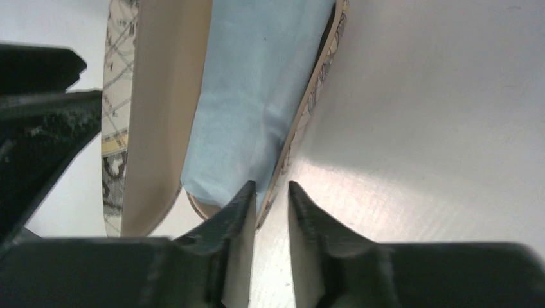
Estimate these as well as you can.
end effector approach offset of the light-blue cloth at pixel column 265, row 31 ... 5.0 centimeters
side shift to align with the light-blue cloth ... 0.2 centimeters to the left
